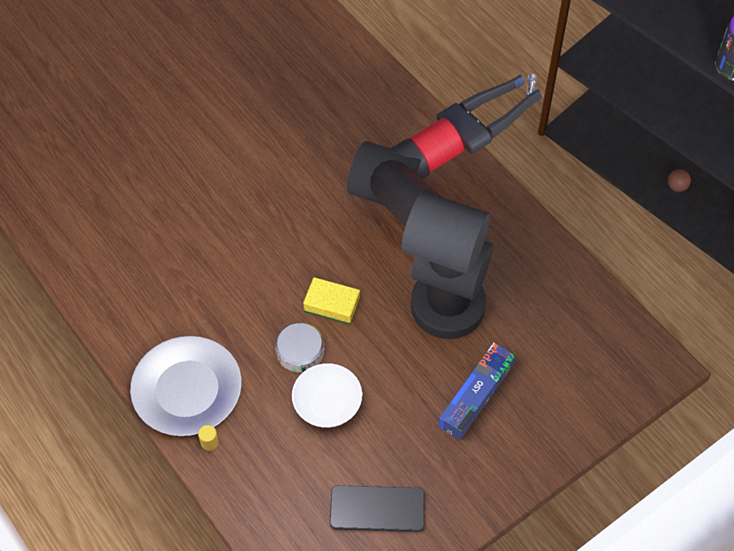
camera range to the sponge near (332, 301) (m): 2.26
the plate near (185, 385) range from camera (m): 2.21
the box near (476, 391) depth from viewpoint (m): 2.17
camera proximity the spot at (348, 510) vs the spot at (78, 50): spot at (348, 510)
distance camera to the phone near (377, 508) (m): 2.09
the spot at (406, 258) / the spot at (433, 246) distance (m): 0.40
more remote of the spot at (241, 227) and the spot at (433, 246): spot at (241, 227)
